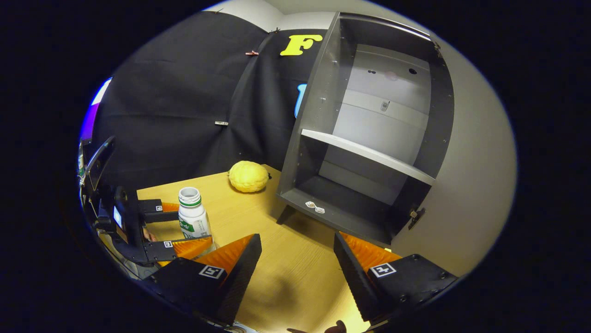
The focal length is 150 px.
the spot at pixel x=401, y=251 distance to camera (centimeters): 21.6
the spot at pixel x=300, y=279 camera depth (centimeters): 25.1
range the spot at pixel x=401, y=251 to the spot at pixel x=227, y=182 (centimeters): 63.4
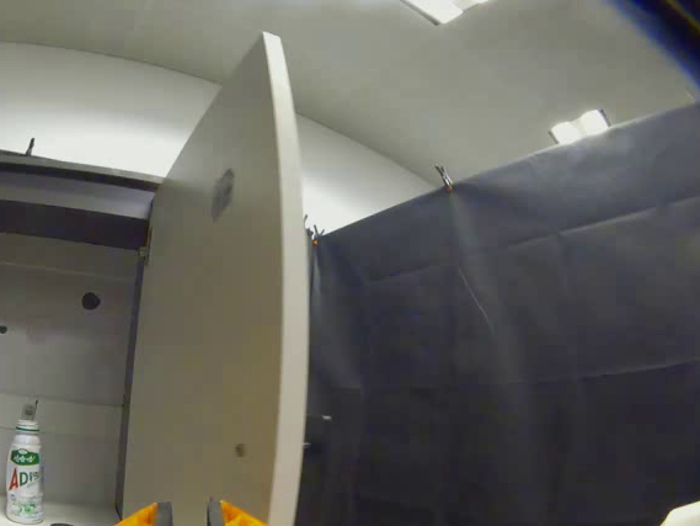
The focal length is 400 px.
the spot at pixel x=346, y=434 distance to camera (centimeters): 110.0
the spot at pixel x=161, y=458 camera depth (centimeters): 26.8
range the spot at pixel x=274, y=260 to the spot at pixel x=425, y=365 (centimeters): 96.0
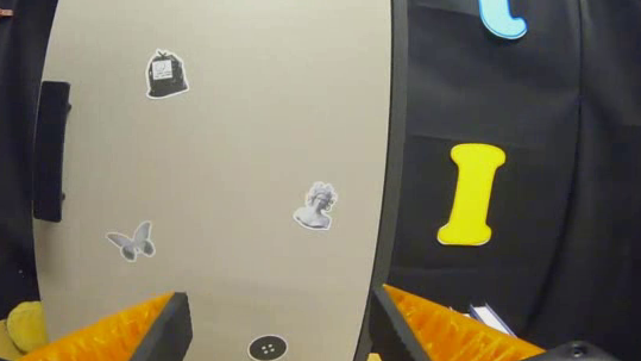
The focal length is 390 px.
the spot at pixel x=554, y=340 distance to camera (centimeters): 87.1
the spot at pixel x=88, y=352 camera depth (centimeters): 9.3
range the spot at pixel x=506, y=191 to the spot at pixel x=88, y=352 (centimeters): 102.2
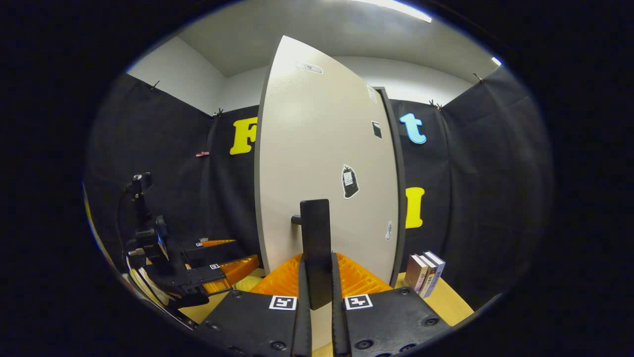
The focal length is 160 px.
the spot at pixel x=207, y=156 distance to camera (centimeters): 97.0
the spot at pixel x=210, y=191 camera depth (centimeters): 93.4
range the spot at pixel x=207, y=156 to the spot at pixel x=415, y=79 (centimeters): 210.0
